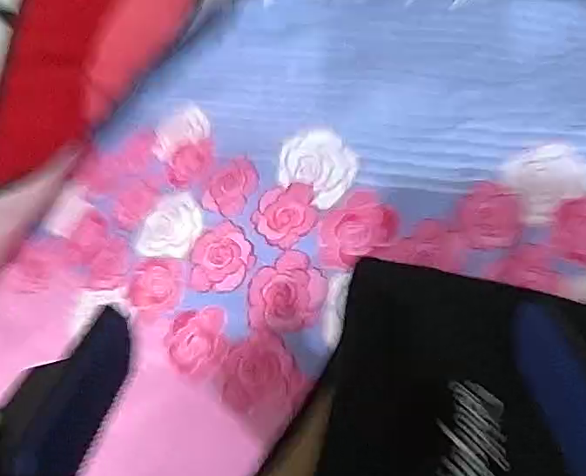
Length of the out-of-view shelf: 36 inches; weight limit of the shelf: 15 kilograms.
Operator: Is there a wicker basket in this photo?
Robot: No, there is not.
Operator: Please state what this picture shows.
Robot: The picture shows a blue and pink fabric printed with pink and white roses, with a black object in the lower right and a red item in the upper left.
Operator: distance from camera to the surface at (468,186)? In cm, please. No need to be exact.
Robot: 20 centimetres
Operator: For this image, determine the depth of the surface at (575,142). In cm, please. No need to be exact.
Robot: 19 centimetres
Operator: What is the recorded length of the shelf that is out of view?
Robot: 36 inches.
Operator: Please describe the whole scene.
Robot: A fabric with blue and pink areas and a print of pink and white roses fills most of the view. A black object with whitish scribble-like marks lies at the lower right, and something red is at the upper left. Dark, gripper-like fingers extend in from the lower left and right edges.
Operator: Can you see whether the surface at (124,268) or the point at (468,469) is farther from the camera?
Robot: the surface at (124,268)
